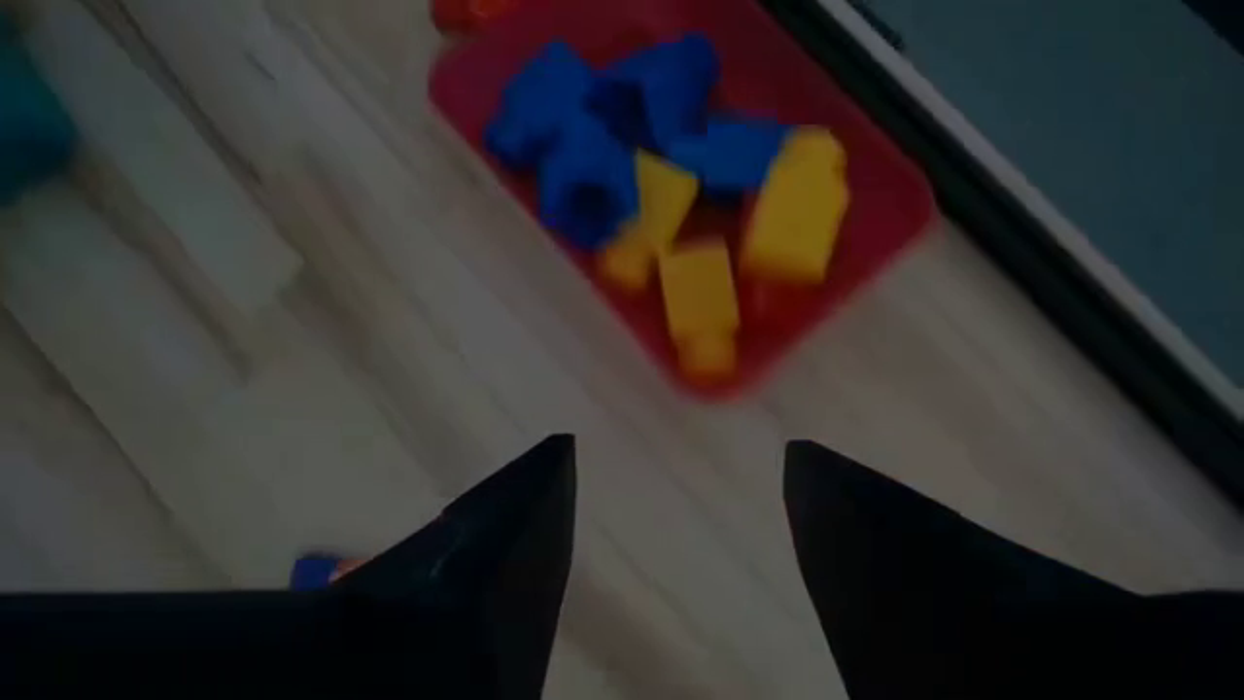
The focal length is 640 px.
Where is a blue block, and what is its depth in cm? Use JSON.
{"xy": [547, 94], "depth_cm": 28.9}
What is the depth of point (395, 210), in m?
0.323
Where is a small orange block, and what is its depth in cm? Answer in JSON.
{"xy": [805, 197], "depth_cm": 24.6}
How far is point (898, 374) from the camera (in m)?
0.302
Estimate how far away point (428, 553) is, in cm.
6.5
